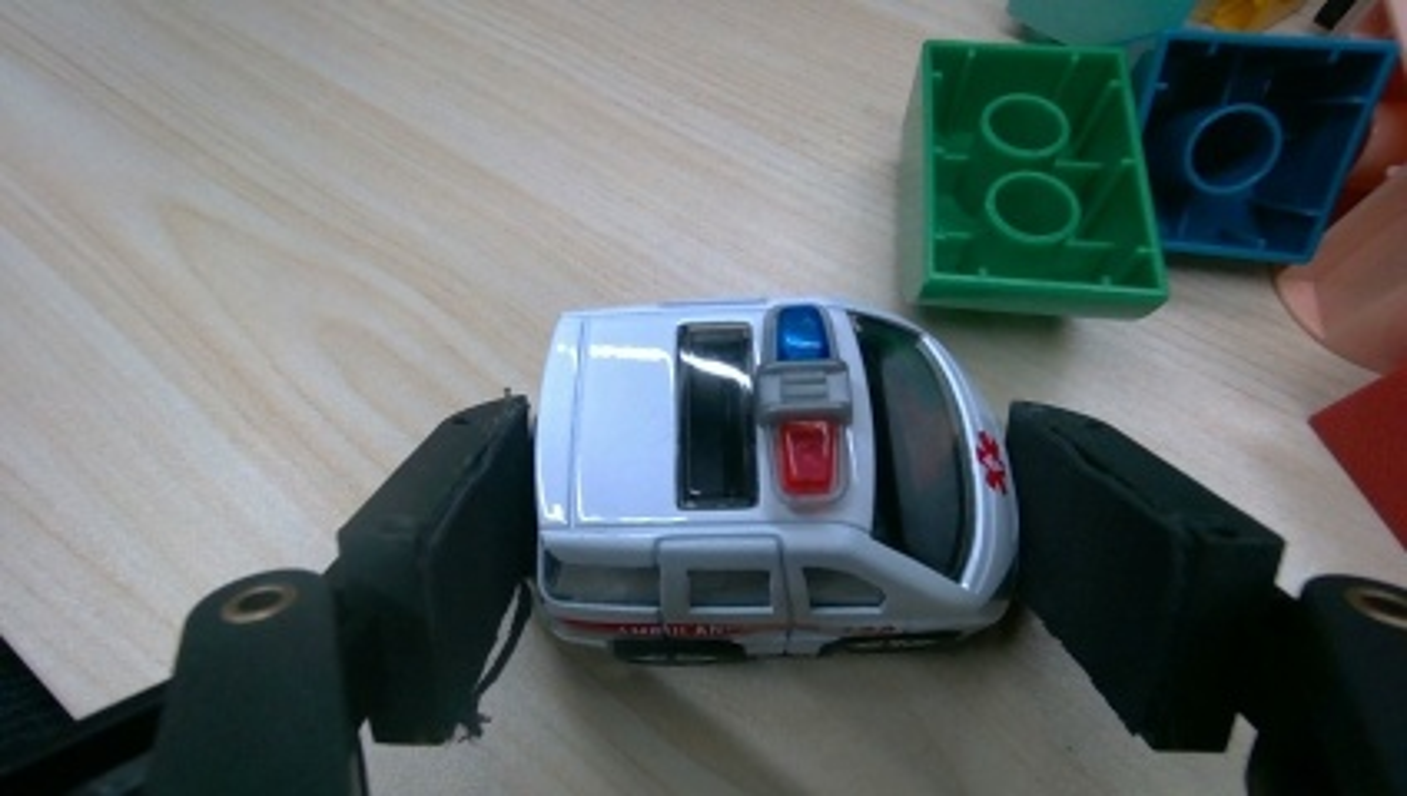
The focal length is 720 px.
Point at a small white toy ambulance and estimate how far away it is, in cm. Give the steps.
Position in the image: (778, 492)
Edge pixels: (539, 488), (1007, 472)
Span in pixels = sqrt((1007 - 539)^2 + (488 - 472)^2) = 468 px
Actual span ≈ 5.2 cm
Depth = focal length * actual span / span in pixels = 720 * 5.2 / 468 = 8.0 cm
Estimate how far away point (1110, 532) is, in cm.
6.9
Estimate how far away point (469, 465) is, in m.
0.075
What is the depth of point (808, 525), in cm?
7.3
